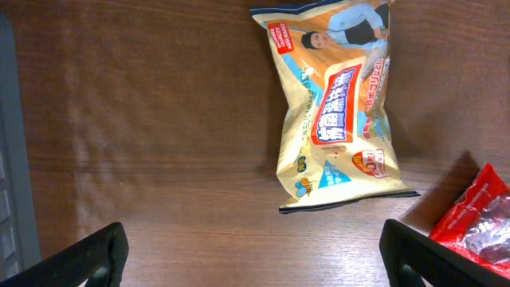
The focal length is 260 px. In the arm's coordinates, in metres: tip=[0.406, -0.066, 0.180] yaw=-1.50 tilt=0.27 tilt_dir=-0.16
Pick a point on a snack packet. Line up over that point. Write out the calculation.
Snack packet: at (328, 34)
Spot straight below the gripper: (244, 141)
Gap right in the picture ≈ 0.072 m
Gap up in the picture ≈ 0.103 m
Picture right, in the arm's axes = (cos(yaw), sin(yaw)) = (cos(-1.50), sin(-1.50)) = (0.071, -0.997)
Picture up, in the arm's axes = (-sin(yaw), cos(yaw)) = (0.997, 0.071)
Move = gap right * picture right + gap up * picture up = 0.072 * (0.071, -0.997) + 0.103 * (0.997, 0.071) = (0.108, -0.064) m
Target = tip + move = (0.406, -0.066) + (0.108, -0.064) = (0.514, -0.130) m
Distance to move = sqrt(0.108^2 + (-0.064)^2) = 0.126 m
Lined up to begin with (within 0.02 m)? 0.126 >= 0.02, so no
